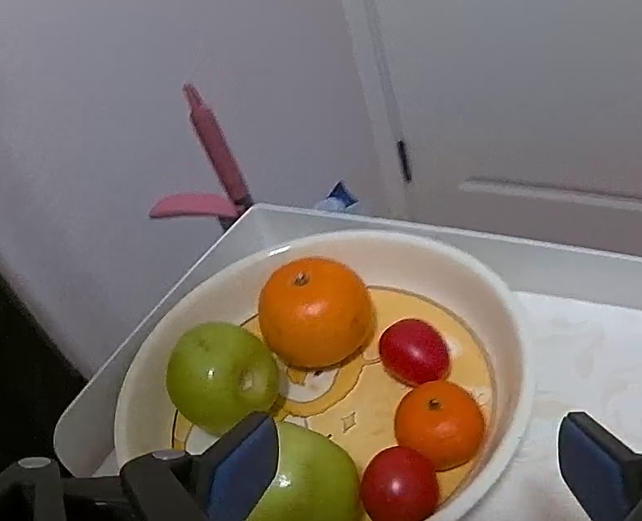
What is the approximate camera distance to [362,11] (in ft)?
4.050

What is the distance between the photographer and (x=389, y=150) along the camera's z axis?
4.743 ft

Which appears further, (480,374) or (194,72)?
(194,72)

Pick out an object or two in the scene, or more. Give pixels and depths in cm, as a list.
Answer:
- large orange (315, 312): 29.6 cm
- cream bowl (507, 348): 27.2 cm

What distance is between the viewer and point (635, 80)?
101.9 centimetres

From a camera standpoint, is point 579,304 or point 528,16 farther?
point 528,16

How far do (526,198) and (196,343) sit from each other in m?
1.203

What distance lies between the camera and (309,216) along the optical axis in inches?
14.67

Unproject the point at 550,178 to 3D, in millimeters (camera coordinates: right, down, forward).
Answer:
(498, -184, 1274)

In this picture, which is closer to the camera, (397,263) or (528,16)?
(397,263)

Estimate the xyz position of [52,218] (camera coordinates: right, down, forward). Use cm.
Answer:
(-36.6, -5.8, 77.6)

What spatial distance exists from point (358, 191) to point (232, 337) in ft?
3.839

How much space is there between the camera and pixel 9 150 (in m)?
0.701

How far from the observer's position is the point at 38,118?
73.1 cm

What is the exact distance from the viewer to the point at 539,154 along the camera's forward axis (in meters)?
1.251

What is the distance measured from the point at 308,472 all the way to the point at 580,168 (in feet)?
3.856

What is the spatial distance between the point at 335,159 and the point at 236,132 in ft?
1.068

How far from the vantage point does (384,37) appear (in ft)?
4.134
